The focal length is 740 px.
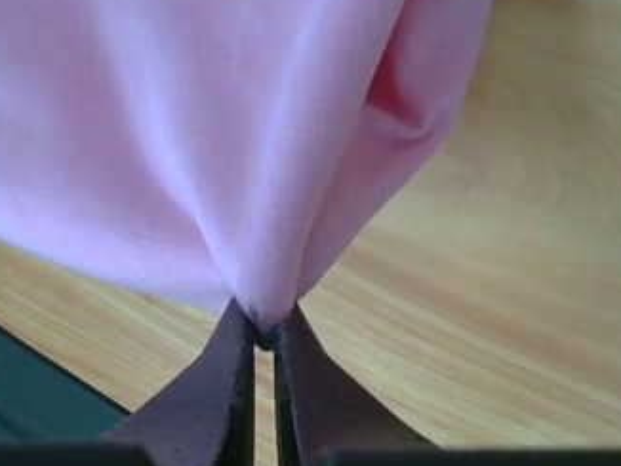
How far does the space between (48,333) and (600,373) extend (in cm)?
24.2

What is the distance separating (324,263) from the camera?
0.154 m

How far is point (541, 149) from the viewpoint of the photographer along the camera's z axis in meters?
0.187

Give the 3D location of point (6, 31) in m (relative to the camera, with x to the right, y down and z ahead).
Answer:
(-0.080, -0.053, 0.188)

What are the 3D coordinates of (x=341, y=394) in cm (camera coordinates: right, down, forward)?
(0.4, 2.0, 9.2)

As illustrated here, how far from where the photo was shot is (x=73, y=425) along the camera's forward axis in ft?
1.154

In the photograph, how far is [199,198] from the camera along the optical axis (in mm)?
155

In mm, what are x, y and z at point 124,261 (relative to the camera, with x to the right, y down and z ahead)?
(-40, 6, 158)

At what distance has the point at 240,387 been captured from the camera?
0.312 ft

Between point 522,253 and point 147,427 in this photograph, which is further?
point 522,253

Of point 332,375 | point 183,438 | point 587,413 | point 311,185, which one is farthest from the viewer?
point 587,413

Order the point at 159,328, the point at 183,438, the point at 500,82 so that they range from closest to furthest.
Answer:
the point at 183,438
the point at 500,82
the point at 159,328

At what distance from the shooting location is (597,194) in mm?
184

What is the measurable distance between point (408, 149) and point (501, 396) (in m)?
0.091

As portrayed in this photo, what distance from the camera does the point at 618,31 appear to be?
16.7 centimetres

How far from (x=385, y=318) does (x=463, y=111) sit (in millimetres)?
72

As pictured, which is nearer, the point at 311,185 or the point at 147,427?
the point at 147,427

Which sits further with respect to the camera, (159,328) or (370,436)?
(159,328)

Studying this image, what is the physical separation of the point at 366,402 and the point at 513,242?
4.76 inches

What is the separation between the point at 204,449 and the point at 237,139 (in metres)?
0.098

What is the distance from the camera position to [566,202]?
0.620 feet

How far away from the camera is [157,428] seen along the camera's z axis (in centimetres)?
8.0

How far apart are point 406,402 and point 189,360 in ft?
0.308
